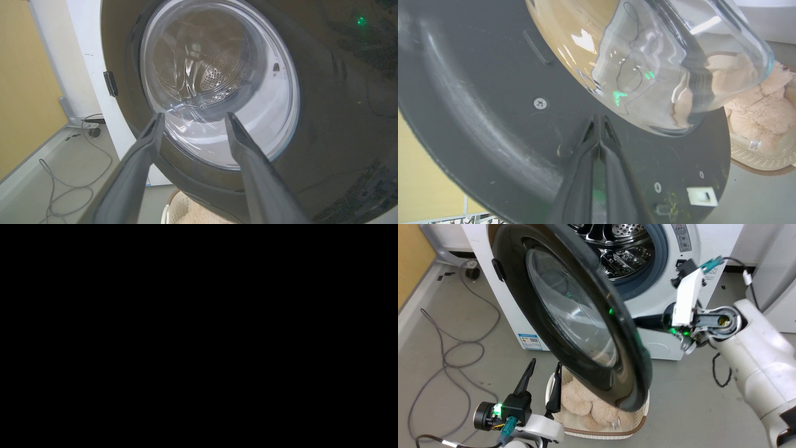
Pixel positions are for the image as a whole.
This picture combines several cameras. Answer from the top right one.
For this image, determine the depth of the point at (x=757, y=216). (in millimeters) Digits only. 400
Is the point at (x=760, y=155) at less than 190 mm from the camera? no
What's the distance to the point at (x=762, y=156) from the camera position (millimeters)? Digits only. 320
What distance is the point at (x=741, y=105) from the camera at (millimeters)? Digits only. 371
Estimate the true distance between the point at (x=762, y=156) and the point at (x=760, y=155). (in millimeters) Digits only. 8
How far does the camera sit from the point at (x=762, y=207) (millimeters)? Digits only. 396
